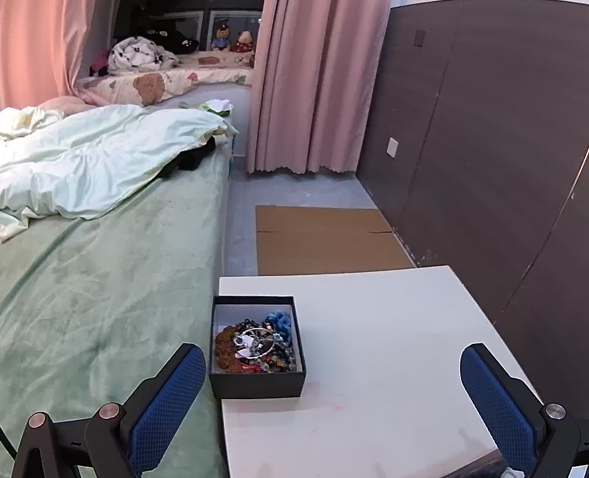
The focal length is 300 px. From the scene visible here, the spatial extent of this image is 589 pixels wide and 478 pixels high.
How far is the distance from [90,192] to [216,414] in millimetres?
605

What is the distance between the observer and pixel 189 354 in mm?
97

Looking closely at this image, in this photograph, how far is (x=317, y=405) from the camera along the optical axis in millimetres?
313

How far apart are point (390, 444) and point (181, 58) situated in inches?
100.86

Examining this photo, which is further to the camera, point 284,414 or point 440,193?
point 440,193

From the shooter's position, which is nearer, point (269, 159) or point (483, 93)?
point (483, 93)

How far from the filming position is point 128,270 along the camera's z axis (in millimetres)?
464

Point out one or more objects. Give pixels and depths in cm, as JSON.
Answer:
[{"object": "bed", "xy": [71, 309], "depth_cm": 37.3}, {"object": "white table", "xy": [378, 407], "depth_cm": 31.3}, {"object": "small black box", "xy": [257, 350], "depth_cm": 34.0}]

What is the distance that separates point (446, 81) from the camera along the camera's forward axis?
0.984 m

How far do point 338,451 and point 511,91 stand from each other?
100.3 centimetres

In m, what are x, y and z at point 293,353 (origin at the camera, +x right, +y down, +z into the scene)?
(-0.003, 0.138, 0.349)

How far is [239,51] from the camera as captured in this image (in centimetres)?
212.0

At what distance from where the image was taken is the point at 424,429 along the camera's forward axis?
28.5 centimetres

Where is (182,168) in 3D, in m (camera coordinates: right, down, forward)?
(-0.324, -0.202, 0.813)

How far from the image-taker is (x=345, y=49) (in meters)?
1.414

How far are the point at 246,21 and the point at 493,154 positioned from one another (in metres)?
2.265

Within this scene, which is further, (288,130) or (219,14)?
(219,14)

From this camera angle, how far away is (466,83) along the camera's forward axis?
87.3 cm
